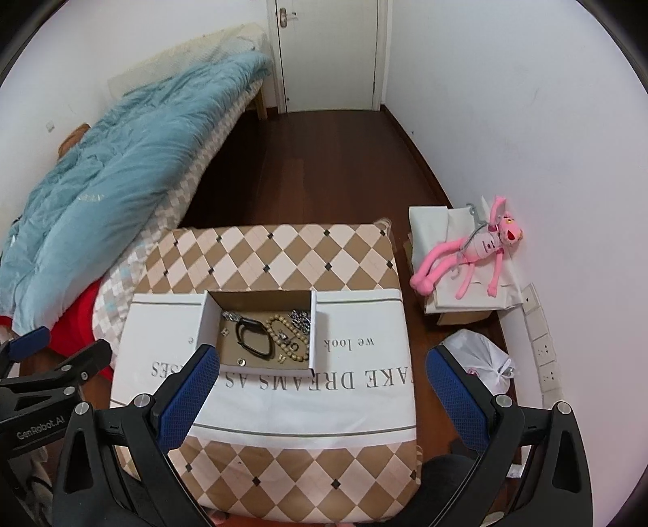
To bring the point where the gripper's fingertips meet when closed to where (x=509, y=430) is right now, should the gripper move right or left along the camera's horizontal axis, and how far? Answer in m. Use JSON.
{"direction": "right", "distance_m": 0.056}

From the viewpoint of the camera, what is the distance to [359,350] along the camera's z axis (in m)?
0.393

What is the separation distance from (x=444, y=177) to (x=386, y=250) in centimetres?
91.6

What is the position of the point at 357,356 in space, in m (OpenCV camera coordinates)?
(0.058, 0.130, 0.387)

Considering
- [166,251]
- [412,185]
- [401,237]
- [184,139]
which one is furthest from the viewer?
[412,185]

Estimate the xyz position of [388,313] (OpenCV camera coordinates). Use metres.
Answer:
(0.116, 0.067, 0.425)

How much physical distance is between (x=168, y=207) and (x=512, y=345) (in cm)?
120.8

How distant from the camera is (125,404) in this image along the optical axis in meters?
0.323

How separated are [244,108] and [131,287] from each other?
47.54 inches

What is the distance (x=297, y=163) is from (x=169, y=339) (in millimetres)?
1317

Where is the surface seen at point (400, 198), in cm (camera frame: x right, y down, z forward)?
(41.8, -41.3, 124.7)

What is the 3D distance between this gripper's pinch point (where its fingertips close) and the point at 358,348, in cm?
28.4

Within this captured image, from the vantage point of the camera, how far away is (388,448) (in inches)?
11.94

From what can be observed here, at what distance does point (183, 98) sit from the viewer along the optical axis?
0.940m

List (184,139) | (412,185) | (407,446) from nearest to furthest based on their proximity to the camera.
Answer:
(407,446) < (184,139) < (412,185)

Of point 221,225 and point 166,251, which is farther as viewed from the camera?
point 221,225

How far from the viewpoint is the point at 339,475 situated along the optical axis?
28.4 cm

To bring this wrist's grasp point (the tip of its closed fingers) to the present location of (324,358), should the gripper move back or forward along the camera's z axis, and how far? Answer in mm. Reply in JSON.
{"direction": "forward", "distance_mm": 258}

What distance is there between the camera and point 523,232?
60.7cm

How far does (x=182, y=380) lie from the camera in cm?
7.9

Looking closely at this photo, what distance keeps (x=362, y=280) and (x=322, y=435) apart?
280 millimetres

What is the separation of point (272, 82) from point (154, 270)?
1.997 metres

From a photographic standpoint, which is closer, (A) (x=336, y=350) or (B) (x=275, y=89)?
(A) (x=336, y=350)

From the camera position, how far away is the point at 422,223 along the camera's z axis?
2.815ft

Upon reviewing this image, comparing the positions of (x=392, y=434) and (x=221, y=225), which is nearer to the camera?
(x=392, y=434)

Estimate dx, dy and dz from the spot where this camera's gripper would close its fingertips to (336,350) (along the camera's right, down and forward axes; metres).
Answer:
(0.023, 0.085, 0.264)

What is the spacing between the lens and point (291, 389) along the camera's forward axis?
360 millimetres
